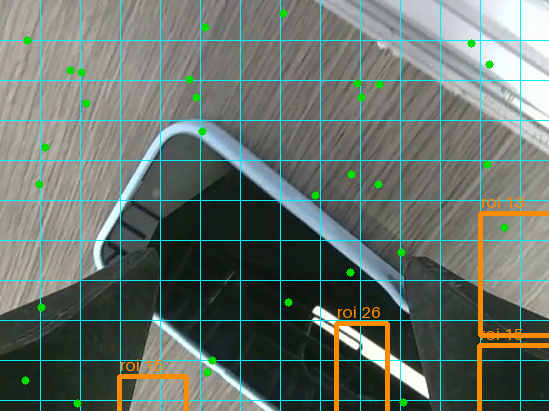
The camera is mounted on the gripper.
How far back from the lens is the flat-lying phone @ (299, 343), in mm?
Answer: 170
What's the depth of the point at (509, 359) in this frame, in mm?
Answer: 80
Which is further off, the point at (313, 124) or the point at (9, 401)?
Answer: point at (313, 124)
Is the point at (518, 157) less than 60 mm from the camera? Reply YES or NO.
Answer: NO
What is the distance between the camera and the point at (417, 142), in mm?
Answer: 144
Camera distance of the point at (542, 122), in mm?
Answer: 145
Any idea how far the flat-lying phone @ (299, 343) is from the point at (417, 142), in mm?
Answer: 83
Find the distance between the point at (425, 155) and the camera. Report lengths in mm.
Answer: 145
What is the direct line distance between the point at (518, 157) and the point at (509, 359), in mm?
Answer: 79
